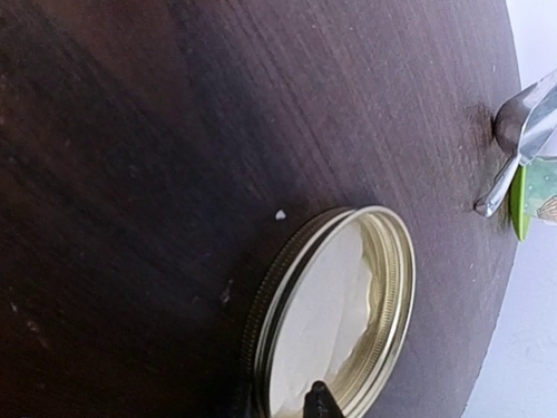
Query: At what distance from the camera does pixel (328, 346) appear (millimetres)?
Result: 121 mm
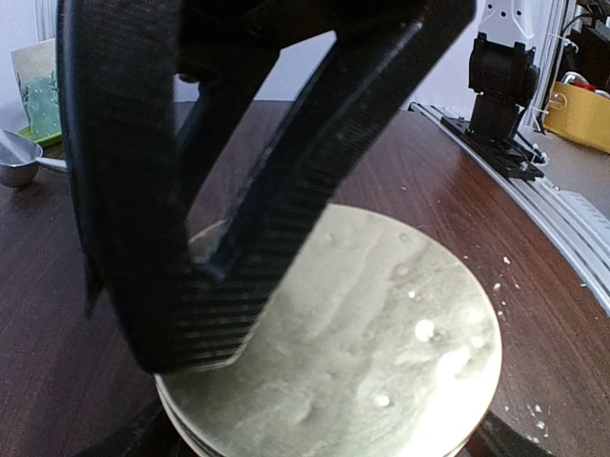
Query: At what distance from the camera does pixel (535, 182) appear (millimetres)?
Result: 312 mm
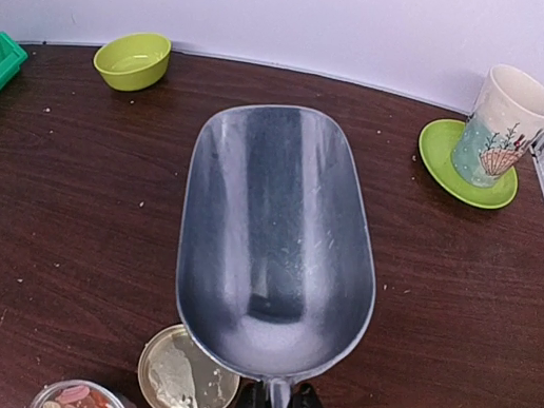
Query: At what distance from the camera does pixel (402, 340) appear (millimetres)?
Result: 302 mm
